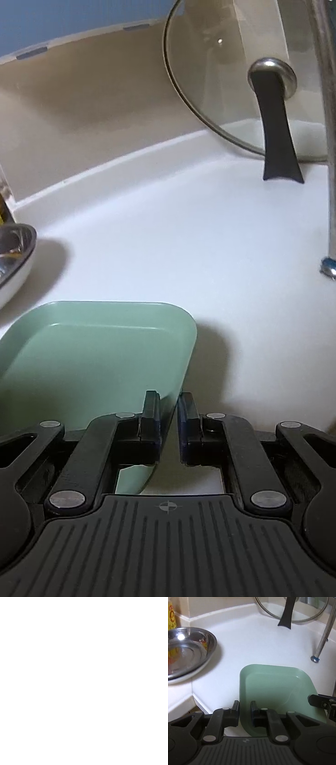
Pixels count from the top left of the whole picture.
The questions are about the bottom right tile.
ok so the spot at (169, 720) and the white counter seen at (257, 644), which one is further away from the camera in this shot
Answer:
the white counter seen at (257, 644)
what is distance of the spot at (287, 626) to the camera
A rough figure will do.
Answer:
Roughly 0.49 m from the viewpoint.
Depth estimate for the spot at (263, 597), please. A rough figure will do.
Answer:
It's roughly 0.55 m from the lens.
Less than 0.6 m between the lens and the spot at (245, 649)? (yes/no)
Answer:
Yes.
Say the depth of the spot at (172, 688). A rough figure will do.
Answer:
Looks like 0.22 m.
